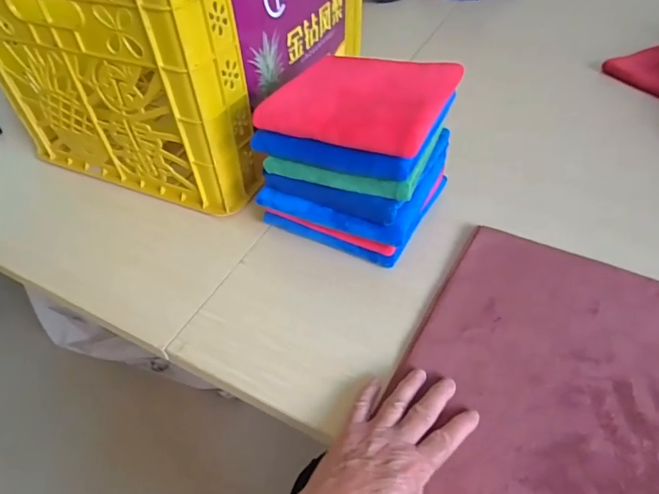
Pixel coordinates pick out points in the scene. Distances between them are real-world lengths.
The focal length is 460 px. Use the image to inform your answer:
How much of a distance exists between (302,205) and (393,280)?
12.9cm

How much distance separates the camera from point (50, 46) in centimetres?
53.1

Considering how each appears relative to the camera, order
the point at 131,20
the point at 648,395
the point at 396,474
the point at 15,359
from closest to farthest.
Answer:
1. the point at 396,474
2. the point at 648,395
3. the point at 131,20
4. the point at 15,359

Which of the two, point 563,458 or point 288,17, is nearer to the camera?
point 563,458

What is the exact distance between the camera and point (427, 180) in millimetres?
521

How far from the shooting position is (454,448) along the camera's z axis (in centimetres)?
36.7

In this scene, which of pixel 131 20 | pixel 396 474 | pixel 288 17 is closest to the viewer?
pixel 396 474

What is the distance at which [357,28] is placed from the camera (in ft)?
2.71

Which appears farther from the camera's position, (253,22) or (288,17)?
(288,17)

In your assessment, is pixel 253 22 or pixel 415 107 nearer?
pixel 415 107

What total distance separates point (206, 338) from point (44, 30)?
396 mm

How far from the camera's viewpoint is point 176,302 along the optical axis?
50.8cm

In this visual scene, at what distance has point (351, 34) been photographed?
818 mm

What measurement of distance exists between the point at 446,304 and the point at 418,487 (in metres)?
0.19

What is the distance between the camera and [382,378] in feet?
1.41

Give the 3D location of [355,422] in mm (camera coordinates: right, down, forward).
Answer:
(21, 147, 387)

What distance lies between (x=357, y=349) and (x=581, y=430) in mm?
196

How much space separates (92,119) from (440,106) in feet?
1.44

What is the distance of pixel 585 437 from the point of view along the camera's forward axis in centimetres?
38.2

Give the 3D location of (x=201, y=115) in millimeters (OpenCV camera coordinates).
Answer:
(-140, -144, 503)

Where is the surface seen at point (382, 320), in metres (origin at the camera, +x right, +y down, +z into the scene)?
(0.053, 0.075, 0.471)

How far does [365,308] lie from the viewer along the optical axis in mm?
483

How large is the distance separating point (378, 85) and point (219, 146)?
0.20 meters
